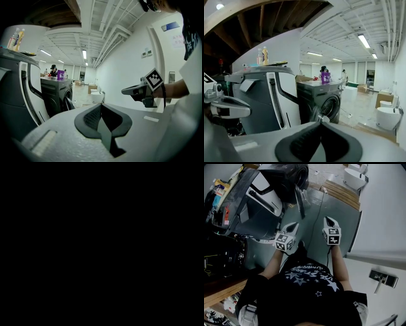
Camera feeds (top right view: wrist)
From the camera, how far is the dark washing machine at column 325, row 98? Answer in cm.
approx. 87 centimeters
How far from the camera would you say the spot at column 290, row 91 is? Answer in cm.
approx. 78 centimeters
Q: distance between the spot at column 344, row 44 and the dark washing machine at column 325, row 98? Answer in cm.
approx. 346 centimeters
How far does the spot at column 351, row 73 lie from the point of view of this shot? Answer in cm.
approx. 479 centimeters
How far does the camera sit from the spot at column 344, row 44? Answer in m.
approx. 3.06 meters
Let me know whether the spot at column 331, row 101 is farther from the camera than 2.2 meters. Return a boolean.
false
